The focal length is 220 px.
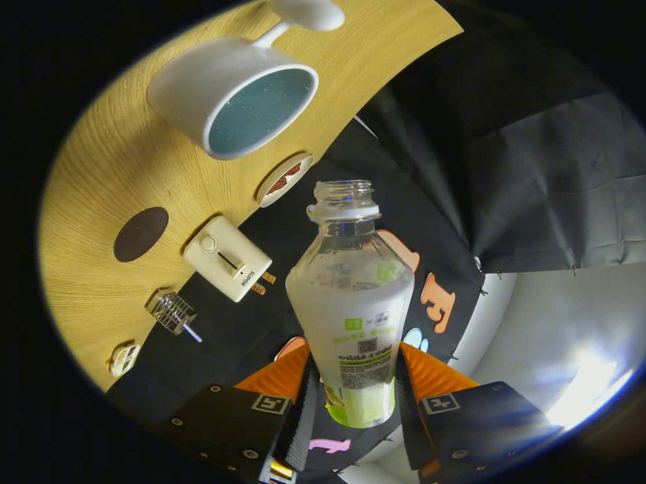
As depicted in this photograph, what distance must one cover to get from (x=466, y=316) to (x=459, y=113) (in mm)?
1346

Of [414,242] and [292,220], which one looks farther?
[414,242]

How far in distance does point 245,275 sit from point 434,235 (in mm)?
997

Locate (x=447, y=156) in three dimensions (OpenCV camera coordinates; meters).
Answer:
(0.541, -0.455, 0.815)

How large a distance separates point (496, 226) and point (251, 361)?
1359 mm

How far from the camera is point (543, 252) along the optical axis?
2.720 ft

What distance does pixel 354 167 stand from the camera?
0.908m

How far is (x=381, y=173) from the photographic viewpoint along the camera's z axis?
0.970 meters

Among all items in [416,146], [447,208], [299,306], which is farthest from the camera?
[447,208]

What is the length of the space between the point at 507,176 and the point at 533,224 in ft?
1.228

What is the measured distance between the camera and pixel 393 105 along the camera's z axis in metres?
0.756

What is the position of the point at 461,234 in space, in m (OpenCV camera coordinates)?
(0.840, -0.058, 1.155)

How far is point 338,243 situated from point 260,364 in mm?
688

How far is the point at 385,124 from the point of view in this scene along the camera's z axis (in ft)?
2.817

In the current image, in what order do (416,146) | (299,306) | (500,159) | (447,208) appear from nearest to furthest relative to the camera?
1. (299,306)
2. (500,159)
3. (416,146)
4. (447,208)

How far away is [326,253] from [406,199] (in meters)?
1.035

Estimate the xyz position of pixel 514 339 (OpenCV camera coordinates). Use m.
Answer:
(2.154, 1.308, 1.568)

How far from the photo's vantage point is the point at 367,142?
97.5 cm

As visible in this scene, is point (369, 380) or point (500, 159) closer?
point (369, 380)

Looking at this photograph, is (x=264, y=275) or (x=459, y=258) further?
(x=459, y=258)

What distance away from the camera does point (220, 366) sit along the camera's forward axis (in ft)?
1.722

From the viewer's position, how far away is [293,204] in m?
0.757

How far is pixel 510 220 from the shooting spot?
850mm
